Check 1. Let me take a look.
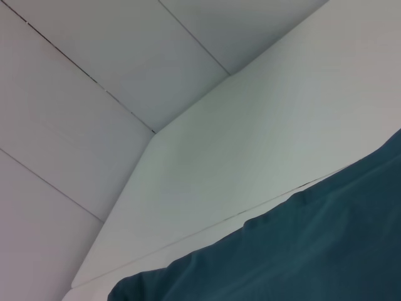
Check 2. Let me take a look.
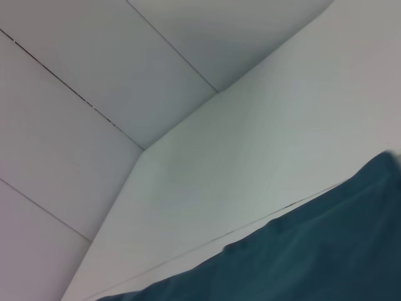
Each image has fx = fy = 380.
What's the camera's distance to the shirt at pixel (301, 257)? 16.0 inches.
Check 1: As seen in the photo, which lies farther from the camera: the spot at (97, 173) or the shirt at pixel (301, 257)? The spot at (97, 173).
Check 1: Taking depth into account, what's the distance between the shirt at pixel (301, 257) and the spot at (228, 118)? 20.4 inches.
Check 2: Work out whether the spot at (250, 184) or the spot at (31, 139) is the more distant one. The spot at (31, 139).
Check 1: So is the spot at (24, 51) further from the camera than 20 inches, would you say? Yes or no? Yes.
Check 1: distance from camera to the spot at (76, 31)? 42.9 inches.
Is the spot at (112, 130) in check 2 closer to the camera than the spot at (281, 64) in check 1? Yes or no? No.
